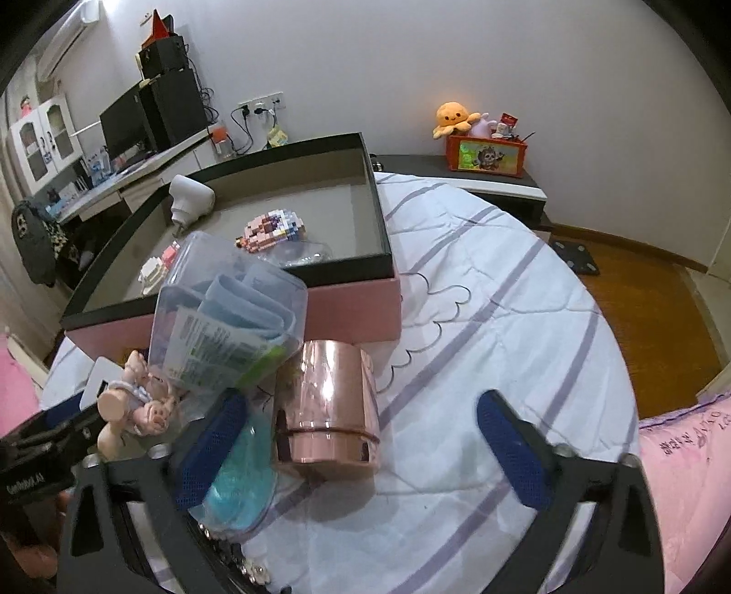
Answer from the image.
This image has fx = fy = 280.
Q: Along the optical axis, what's the offset from the spot at pixel (126, 311) to the spot at pixel (281, 136)?
A: 946 mm.
Q: How far apart, point to point, are the spot at pixel (601, 358) and the spot at pixel (552, 329)?
A: 41 mm.
Q: From the camera, how far is the spot at pixel (552, 329)?
A: 147 mm.
Q: how much further is the spot at pixel (522, 414) than the spot at pixel (211, 248) from the cam
A: 26 mm.
Q: Range to the spot at pixel (377, 257)?
A: 120 mm.
